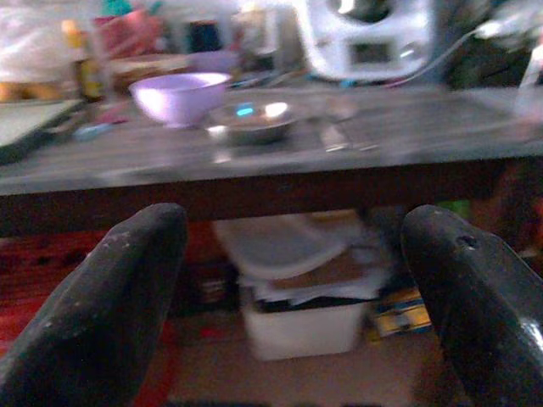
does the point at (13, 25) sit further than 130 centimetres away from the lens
No

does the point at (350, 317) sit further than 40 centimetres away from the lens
Yes

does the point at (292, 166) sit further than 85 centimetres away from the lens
No

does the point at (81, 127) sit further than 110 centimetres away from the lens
No

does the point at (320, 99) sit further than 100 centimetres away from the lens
No

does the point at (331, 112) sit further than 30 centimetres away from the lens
Yes

